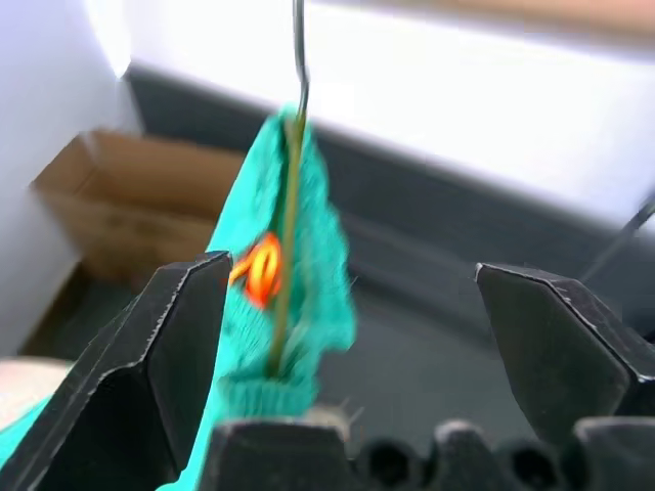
Which sits in front relative to the camera, pixel [600, 373] or pixel [495, 271]? Tell me briefly. Measured from the camera, the closer of pixel [600, 373] and pixel [495, 271] is pixel [600, 373].
Tell me how far into the scene pixel [594, 386] sits, measured from the camera. [inches] Tell me briefly. Pixel [594, 386] appears at a camera distance of 2.6 in.
Report the depth value at pixel [572, 311]. [inches] Tell me briefly. In camera coordinates, pixel [572, 311] has a depth of 2.8 in.
I want to know how far pixel [495, 271] is from pixel [514, 297]. [inches] Tell me briefly. Going straight from pixel [495, 271] to pixel [514, 297] covers 0.4 in.
So how far away from us is pixel [514, 297] in this picture in inches? Tell me briefly. The estimated depth of pixel [514, 297] from the camera is 3.5 in.
What's farther from the viewpoint: pixel [511, 326] or pixel [167, 437]? Tell me briefly. Between pixel [511, 326] and pixel [167, 437], the one lying at greater depth is pixel [511, 326].
